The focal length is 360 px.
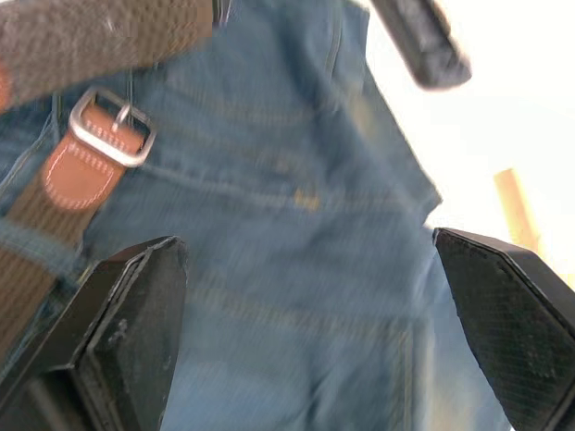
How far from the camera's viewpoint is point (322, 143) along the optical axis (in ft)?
0.934

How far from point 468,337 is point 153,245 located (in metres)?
0.078

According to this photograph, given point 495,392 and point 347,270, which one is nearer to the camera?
point 495,392

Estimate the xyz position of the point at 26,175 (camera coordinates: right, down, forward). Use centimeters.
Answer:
(-12.4, -1.9, 16.9)

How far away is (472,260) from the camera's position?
0.274 feet

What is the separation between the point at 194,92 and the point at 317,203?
119 millimetres

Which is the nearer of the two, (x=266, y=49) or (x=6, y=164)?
(x=6, y=164)

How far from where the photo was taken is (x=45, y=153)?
17.7 centimetres

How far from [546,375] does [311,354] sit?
16.0 centimetres

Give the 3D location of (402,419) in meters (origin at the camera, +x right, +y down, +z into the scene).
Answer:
(0.065, 0.116, 0.204)

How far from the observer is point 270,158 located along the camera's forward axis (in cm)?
26.6

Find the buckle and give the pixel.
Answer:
(111, 131)

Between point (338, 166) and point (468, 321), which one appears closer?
point (468, 321)

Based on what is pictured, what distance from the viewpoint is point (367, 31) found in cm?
39.3

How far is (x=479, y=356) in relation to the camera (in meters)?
0.082

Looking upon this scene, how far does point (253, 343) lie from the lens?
0.664 ft

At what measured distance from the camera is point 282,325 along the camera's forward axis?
8.36 inches

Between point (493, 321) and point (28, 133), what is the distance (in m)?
0.211
